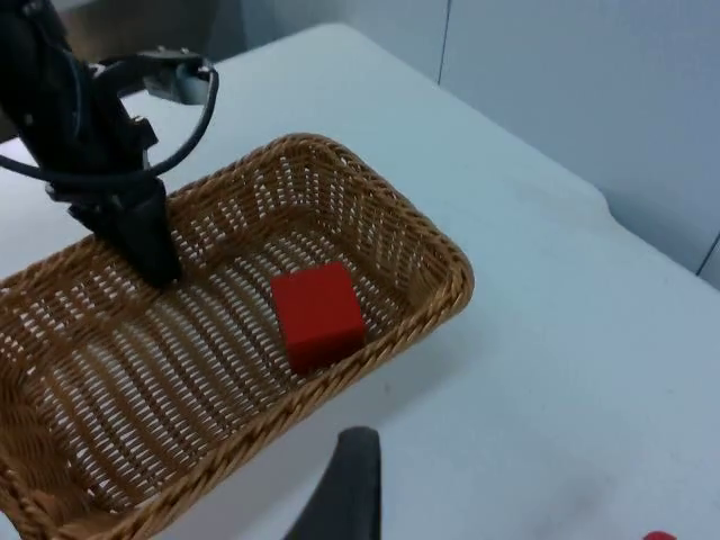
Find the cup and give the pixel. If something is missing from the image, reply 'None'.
None
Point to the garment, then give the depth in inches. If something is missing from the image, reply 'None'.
None
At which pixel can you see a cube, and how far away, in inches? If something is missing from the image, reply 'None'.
(318, 316), 20 inches
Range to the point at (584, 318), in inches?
26 inches
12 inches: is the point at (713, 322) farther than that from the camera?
Yep
